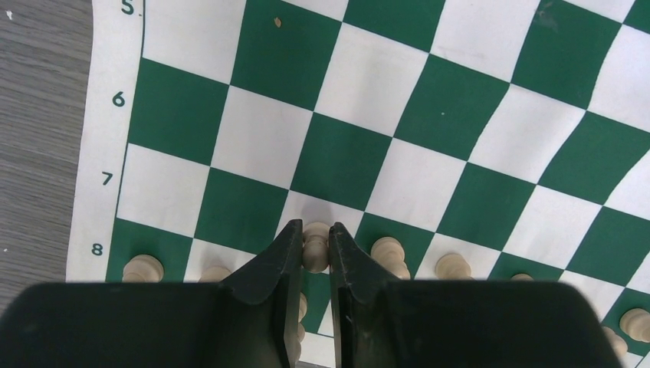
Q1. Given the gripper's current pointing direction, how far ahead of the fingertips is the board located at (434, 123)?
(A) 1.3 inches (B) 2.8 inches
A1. (A) 1.3 inches

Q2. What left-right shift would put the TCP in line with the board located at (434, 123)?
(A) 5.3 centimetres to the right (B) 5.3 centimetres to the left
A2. (A) 5.3 centimetres to the right

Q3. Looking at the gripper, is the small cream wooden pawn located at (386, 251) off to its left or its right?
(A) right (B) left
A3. (A) right

